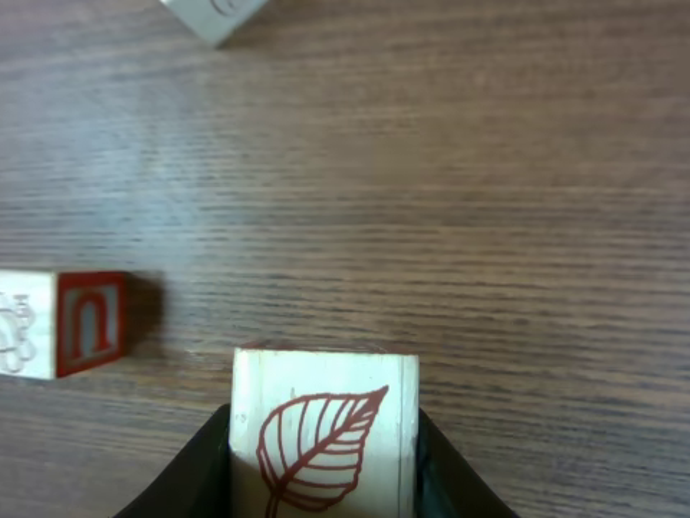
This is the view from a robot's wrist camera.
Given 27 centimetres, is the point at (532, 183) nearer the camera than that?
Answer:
Yes.
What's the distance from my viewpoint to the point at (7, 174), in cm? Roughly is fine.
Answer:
16 centimetres.
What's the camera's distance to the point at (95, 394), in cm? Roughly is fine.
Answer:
15 centimetres.
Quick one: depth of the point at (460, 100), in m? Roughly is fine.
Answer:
0.13 metres.
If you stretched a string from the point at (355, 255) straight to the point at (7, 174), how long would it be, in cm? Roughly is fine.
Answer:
13 centimetres.
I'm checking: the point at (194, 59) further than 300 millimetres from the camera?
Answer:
No.
